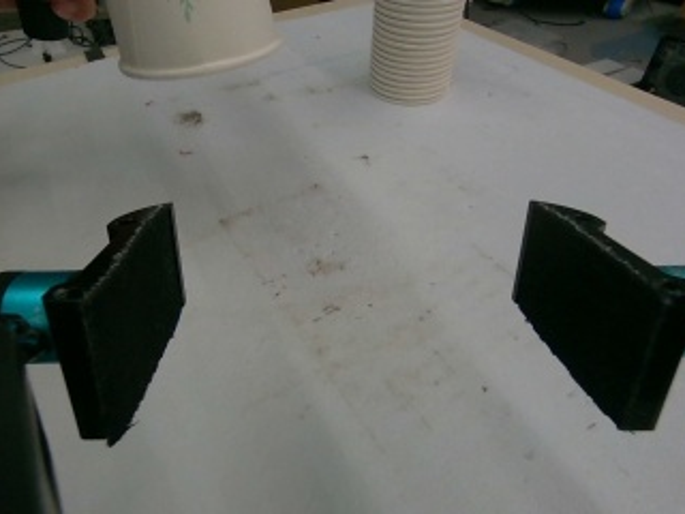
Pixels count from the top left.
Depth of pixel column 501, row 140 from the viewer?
About 14.4 inches
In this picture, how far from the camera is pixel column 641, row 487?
About 7.3 inches
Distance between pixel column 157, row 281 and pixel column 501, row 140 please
About 13.0 inches
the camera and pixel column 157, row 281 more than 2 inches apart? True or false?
True
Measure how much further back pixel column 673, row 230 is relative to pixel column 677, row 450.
About 3.9 inches
